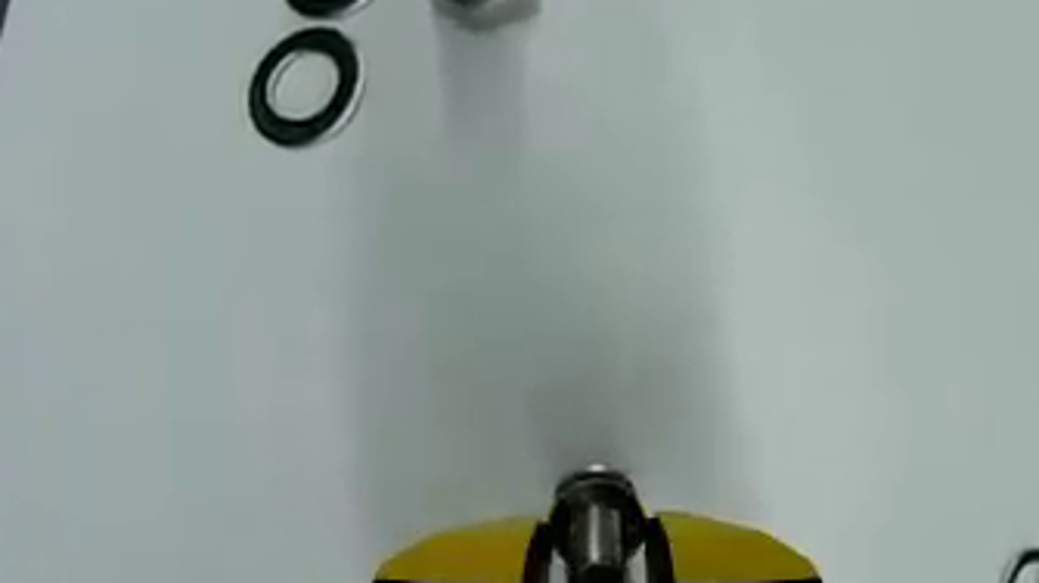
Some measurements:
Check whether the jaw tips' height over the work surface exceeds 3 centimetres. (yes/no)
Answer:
No
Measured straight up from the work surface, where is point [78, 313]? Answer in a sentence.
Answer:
Its height is 0.0 centimetres.
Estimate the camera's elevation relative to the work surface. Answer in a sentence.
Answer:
The camera is at 15.6 centimetres.
